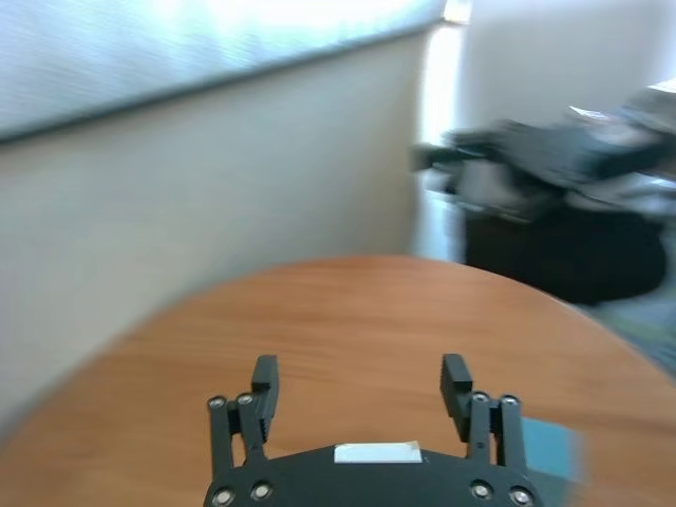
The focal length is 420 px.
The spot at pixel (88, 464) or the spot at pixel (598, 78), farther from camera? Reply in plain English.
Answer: The spot at pixel (598, 78) is farther.
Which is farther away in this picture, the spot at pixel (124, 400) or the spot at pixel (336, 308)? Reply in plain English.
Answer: That's the spot at pixel (336, 308).
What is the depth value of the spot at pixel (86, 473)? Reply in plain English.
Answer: It's 34.1 cm away.
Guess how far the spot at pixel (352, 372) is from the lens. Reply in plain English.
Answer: 39.8 cm, roughly.
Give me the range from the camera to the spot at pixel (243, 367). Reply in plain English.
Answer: 42.5 cm from the camera.
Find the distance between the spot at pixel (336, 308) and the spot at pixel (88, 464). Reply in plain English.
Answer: It comes to 27.8 cm.
